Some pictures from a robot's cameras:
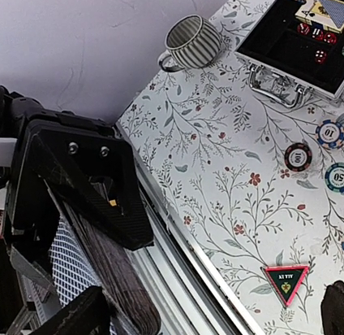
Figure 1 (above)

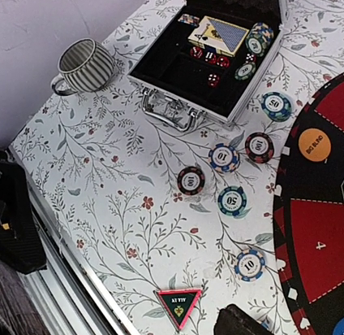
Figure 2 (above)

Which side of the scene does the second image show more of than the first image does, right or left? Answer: right
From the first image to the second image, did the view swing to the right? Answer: yes
